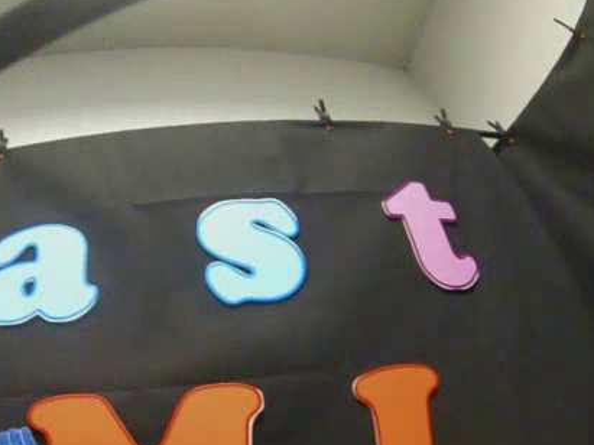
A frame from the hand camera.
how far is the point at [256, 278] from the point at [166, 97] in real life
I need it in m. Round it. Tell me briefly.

It's about 1.2 meters.

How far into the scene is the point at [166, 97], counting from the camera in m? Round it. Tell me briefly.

Estimated at 1.7 meters.

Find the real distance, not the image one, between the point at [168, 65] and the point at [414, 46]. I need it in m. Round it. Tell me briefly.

roughly 1.4 meters

